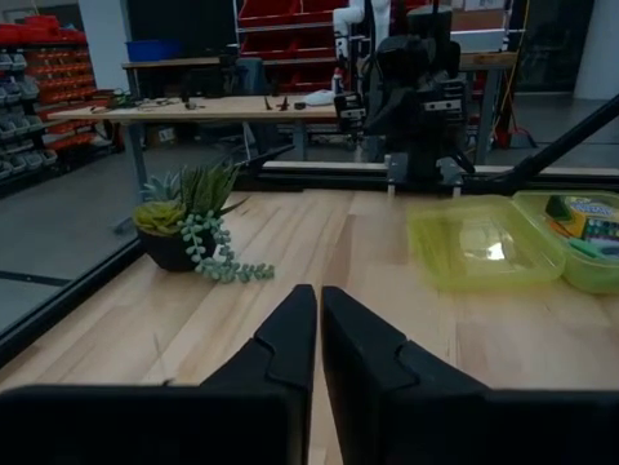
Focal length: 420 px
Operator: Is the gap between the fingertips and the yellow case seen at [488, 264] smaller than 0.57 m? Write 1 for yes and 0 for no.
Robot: 1
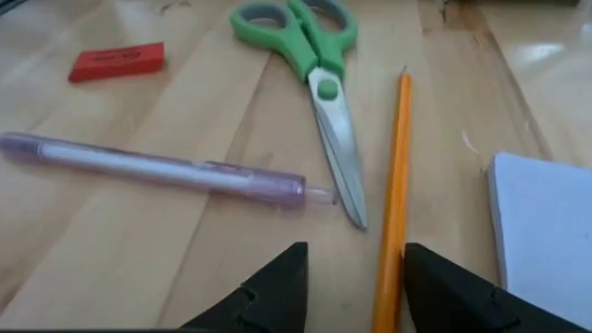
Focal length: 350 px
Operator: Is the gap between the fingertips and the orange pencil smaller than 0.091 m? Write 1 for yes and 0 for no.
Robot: 1
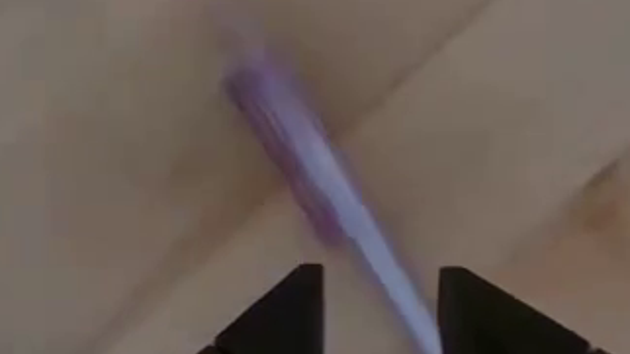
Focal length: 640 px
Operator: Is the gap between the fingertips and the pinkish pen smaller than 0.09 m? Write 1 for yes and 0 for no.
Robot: 1
